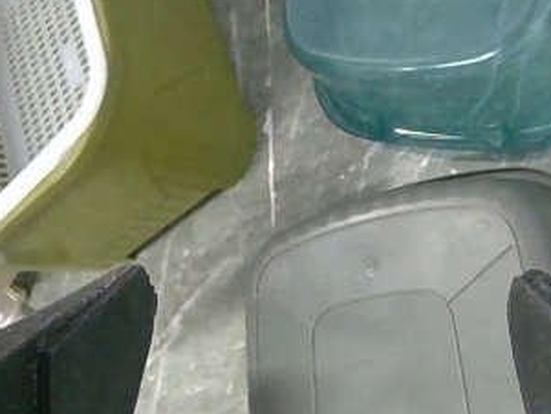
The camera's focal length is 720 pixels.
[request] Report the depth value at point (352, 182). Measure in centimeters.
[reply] 53.3 cm
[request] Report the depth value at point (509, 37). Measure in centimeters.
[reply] 46.4 cm
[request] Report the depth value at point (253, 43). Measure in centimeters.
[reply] 62.3 cm
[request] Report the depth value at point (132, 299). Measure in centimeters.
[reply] 13.5 cm
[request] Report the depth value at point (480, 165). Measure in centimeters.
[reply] 46.7 cm
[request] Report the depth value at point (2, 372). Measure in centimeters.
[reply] 9.1 cm
